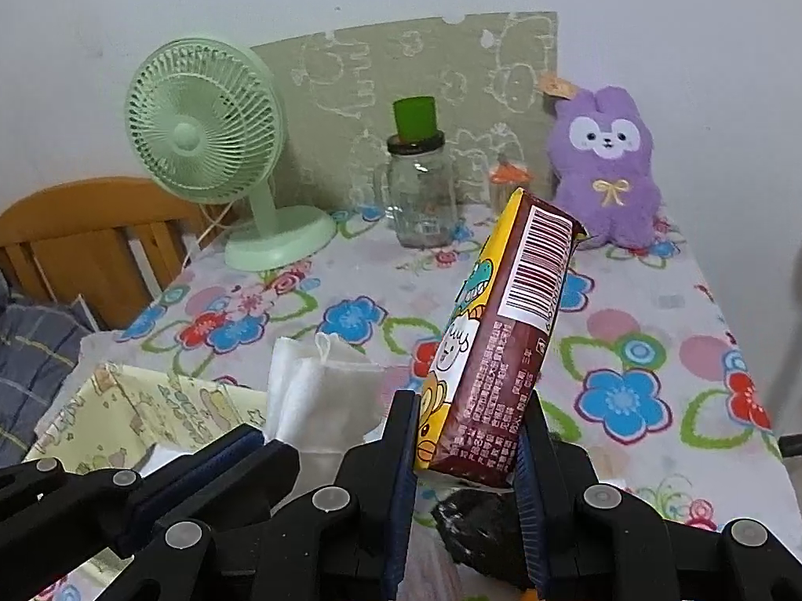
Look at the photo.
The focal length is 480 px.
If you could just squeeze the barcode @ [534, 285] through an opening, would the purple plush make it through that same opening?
No
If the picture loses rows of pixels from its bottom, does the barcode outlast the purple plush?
No
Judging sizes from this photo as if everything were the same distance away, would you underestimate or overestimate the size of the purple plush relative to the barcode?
Underestimate
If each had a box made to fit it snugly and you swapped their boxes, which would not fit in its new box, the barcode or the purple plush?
The purple plush
